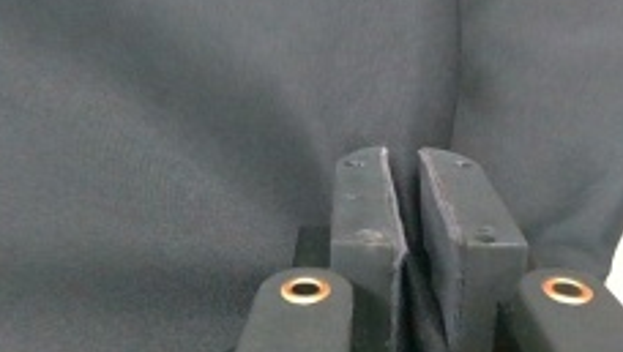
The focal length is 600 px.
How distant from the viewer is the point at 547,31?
164 mm

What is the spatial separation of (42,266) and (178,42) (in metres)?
0.07

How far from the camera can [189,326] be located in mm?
120

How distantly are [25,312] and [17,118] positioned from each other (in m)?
0.06

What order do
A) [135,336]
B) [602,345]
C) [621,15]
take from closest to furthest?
[602,345] < [135,336] < [621,15]

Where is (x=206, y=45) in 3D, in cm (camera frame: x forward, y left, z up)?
(16.5, 2.9, 3.6)

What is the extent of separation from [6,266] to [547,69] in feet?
0.46

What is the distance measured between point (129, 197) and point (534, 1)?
0.12 m

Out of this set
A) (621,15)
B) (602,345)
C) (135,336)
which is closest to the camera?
(602,345)

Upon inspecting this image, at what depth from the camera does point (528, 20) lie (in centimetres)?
16.6

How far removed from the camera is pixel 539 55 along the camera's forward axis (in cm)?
16.1

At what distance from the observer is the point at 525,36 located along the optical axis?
0.16 metres

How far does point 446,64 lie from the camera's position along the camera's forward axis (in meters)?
0.15

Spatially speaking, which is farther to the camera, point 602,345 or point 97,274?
point 97,274

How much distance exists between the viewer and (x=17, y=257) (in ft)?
0.42

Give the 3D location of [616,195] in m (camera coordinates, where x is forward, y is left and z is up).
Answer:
(0.132, -0.070, -0.004)

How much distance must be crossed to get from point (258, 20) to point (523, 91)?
0.08 metres

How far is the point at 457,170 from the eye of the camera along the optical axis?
0.10m

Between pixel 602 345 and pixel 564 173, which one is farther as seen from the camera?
pixel 564 173

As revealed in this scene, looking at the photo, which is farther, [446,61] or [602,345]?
[446,61]

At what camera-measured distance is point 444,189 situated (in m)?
0.09

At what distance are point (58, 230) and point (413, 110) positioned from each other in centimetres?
8.3

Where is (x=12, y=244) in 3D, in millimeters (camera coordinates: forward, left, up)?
(132, 64, -14)
